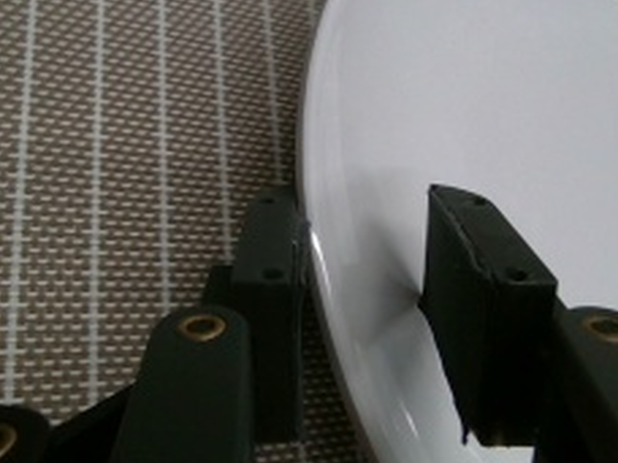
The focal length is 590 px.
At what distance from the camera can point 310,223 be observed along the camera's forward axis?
0.091 meters

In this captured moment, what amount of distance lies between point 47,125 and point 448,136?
8.8 cm

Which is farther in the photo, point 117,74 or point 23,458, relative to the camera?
point 117,74

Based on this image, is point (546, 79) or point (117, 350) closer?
point (117, 350)

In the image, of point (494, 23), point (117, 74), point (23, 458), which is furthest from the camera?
point (494, 23)

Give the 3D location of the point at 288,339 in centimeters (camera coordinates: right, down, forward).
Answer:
(-0.3, 1.4, 7.5)

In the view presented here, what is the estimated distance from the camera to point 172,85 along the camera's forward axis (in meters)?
0.122

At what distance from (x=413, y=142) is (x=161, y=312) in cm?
6.4

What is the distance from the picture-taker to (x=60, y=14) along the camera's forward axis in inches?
4.51

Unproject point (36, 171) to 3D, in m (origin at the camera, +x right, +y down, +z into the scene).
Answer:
(-0.049, -0.011, 0.106)

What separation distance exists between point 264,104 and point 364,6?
31 millimetres

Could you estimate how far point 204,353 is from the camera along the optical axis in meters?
0.065

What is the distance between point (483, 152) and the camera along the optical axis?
148 millimetres

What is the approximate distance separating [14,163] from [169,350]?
60 millimetres

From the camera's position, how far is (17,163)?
0.343 feet

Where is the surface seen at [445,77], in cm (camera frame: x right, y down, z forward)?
(3.4, -3.9, 14.4)

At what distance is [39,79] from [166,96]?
24 mm

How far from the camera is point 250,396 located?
0.204 feet

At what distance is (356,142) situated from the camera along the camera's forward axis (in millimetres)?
112

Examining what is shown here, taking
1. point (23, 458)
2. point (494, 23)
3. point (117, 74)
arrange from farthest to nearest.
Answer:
point (494, 23), point (117, 74), point (23, 458)

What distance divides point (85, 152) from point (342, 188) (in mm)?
50

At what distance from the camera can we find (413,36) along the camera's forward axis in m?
0.138
